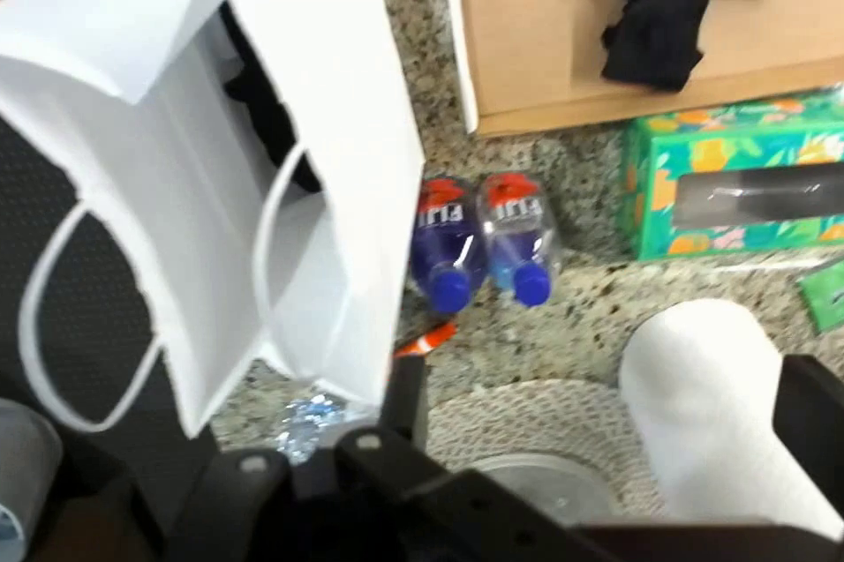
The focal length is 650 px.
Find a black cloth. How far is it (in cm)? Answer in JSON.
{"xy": [655, 56], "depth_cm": 57.0}
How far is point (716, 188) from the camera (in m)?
0.580
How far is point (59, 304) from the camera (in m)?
1.611
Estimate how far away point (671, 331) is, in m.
0.599
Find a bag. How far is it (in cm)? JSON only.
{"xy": [106, 89], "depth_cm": 26.6}
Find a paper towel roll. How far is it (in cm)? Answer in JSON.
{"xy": [703, 360], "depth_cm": 55.5}
